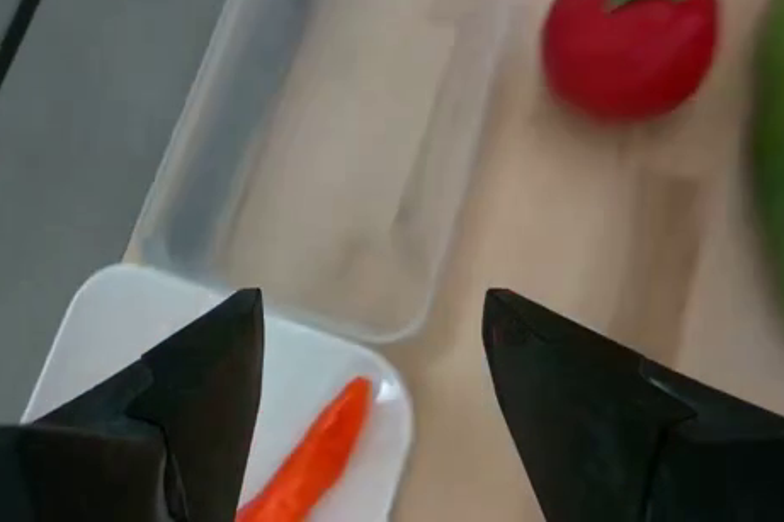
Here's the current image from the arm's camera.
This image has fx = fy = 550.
### In pixel coordinates with the origin at the top-left and y increasing downward, which has the smaller y value: the round red toy tomato at (630, 38) or the orange carrot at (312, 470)?
the round red toy tomato

### Printed on a clear overhead transparency and flipped over, which side of the orange carrot would the round red toy tomato at (630, 38) show up on, right or left?
left

### If the round red toy tomato at (630, 38) were pushed sideways toward the image's nearest edge, would it go right or left?
right

